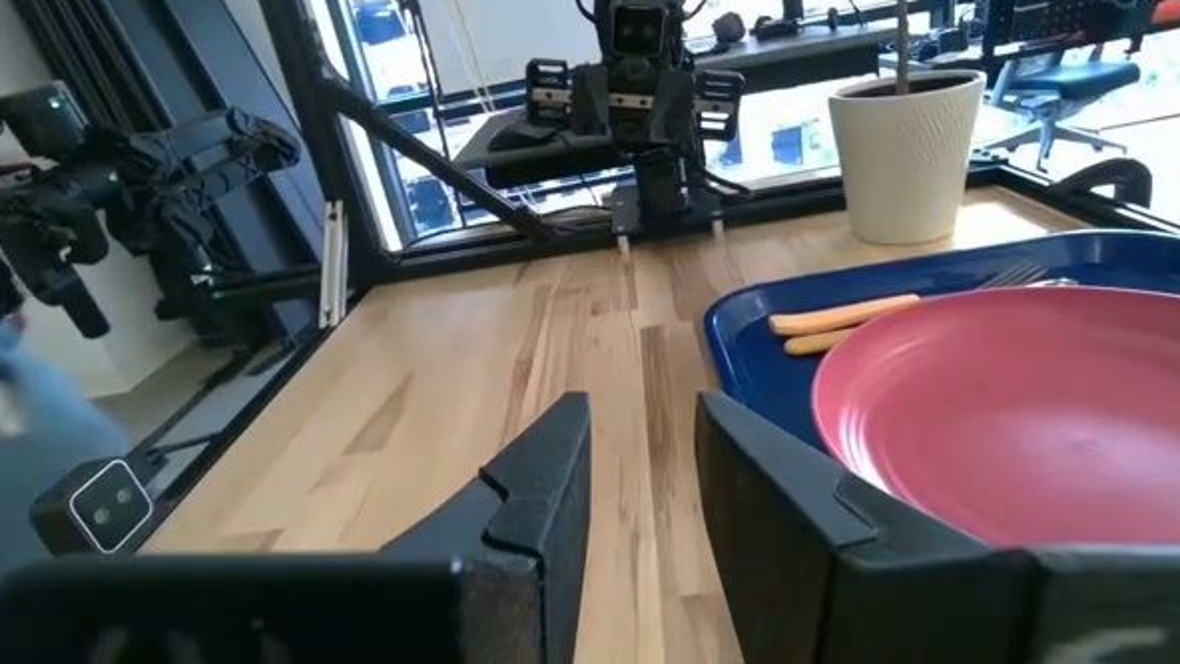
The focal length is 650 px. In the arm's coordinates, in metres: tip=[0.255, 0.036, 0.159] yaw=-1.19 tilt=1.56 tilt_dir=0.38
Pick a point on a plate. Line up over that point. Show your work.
Plate: at (1011, 403)
Going straight down, the gripper lands: below the picture
Error right in the picture ≈ 0.196 m
Error up in the picture ≈ 0.213 m
Picture right, in the arm's axes = (cos(yaw), sin(yaw)) = (cos(-1.19), sin(-1.19)) = (0.372, -0.928)
Picture up, in the arm's axes = (-sin(yaw), cos(yaw)) = (0.928, 0.372)
Move = error right × picture right + error up × picture up = 0.196 × (0.372, -0.928) + 0.213 × (0.928, 0.372) = (0.271, -0.103) m
New position = tip + move = (0.255, 0.036) + (0.271, -0.103) = (0.526, -0.067) m
Distance to move = √(0.271² + (-0.103)²) = 0.290 m
Lined up before moving (within 0.02 m)? 0.290 ≥ 0.02, so no
